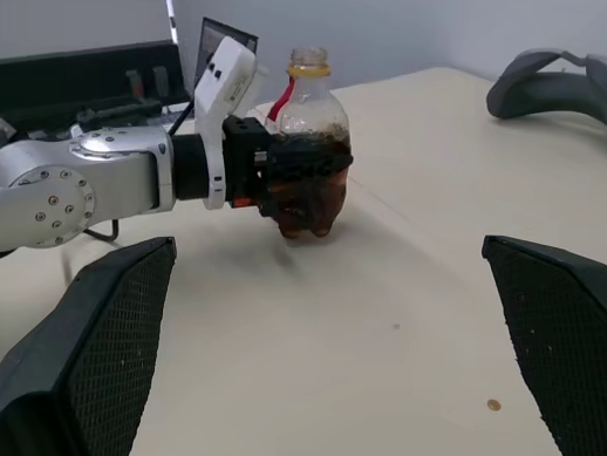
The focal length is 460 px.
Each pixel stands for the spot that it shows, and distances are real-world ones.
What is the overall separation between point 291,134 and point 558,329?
29.0 cm

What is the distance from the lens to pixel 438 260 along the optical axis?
1.207 feet

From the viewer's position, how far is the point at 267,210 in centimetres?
36.6

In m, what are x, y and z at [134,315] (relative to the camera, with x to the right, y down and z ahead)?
(-0.029, 0.015, 0.077)

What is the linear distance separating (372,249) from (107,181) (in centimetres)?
20.9

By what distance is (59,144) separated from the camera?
28.7 centimetres

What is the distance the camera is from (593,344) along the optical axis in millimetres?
71

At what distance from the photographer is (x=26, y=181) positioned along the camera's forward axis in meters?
0.264

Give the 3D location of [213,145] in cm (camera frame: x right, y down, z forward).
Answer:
(-6.3, -5.8, 31.9)

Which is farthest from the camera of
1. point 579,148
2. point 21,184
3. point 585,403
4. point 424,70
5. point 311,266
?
point 424,70

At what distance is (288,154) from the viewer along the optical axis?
34.1 centimetres

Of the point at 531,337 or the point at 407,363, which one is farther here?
the point at 407,363

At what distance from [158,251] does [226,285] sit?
0.855 ft

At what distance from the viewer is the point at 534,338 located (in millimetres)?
86

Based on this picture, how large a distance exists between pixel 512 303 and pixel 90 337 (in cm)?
7.8

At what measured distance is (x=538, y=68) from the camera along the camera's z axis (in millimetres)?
537

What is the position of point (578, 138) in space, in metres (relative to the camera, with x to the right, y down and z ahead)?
(0.322, -0.105, 0.547)

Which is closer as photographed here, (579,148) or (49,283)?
(49,283)

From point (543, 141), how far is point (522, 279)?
52.6 cm

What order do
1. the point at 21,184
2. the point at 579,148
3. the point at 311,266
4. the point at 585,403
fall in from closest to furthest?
the point at 585,403, the point at 21,184, the point at 311,266, the point at 579,148

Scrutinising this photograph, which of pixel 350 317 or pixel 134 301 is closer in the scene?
pixel 134 301

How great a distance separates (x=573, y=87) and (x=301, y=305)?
1.465 feet

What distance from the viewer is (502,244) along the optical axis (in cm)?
9.8
